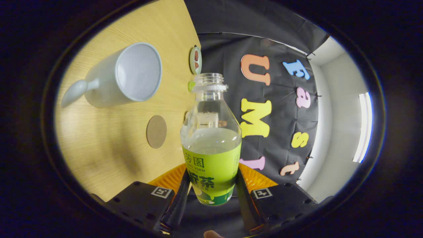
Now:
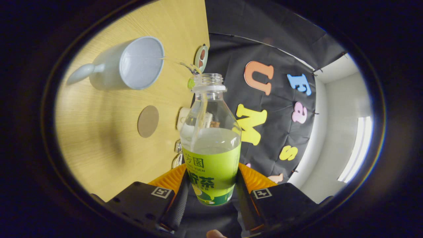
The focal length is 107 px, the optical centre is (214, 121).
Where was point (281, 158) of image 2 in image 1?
[293, 146]
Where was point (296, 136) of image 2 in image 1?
[304, 122]
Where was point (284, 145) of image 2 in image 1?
[294, 132]
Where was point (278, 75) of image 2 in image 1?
[274, 64]
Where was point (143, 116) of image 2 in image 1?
[151, 128]
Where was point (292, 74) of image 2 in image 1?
[287, 61]
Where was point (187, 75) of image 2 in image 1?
[186, 78]
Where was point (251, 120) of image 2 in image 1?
[257, 113]
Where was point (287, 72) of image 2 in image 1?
[282, 60]
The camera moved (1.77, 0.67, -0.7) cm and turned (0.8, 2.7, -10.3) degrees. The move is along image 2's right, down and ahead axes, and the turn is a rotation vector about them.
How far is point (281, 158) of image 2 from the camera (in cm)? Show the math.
In image 1: (293, 146)
Lens distortion: too large to triangulate
Depth by eye ≈ 88.7 cm
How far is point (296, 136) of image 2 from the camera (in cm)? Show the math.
In image 1: (304, 122)
Lens distortion: too large to triangulate
Depth by eye ≈ 86.2 cm
